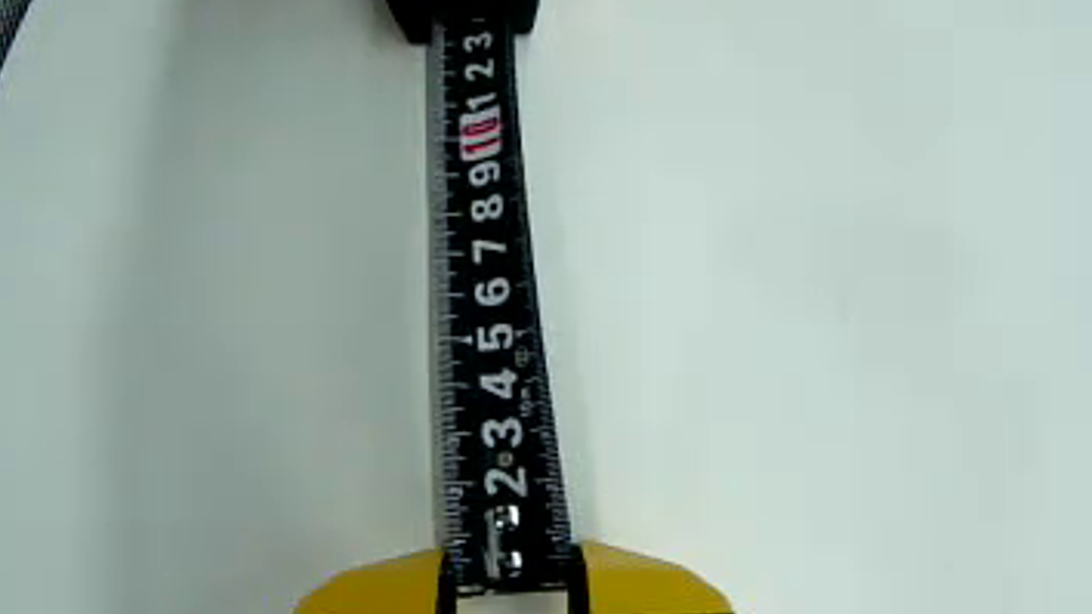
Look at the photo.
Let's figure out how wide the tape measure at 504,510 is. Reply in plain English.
The span of the tape measure at 504,510 from edge to edge is 21 millimetres.

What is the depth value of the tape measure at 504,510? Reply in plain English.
The estimated depth of the tape measure at 504,510 from the camera is 118 millimetres.

